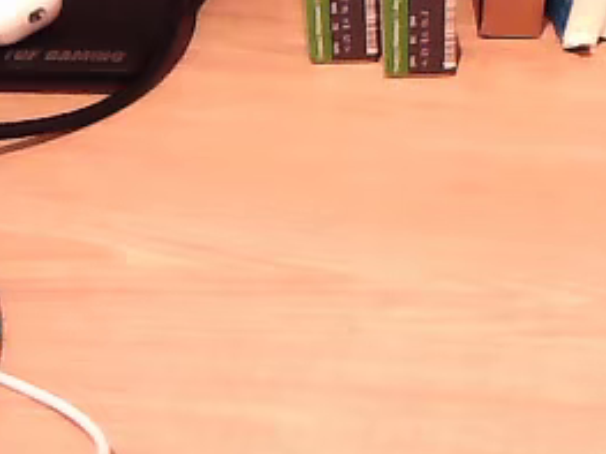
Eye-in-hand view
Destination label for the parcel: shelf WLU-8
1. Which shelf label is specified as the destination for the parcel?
The specified destination is shelf WLU-8.
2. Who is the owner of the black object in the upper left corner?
The photo cannot tell.
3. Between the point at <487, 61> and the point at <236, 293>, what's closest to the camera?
I'd say the point at <236, 293>.
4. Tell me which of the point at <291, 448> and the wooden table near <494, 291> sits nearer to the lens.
The point at <291, 448> is closer to the camera.
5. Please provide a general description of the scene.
The photo shows a light wooden surface that is mostly empty across the middle. Several items stand along the top edge, including two matching green and dark packages at the upper centre. A black object with a dark cable is at the upper left, and a white cable enters at the lower left.
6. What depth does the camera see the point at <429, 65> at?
The depth is 45.4 cm.
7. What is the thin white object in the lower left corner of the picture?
It appears to be a white cable.
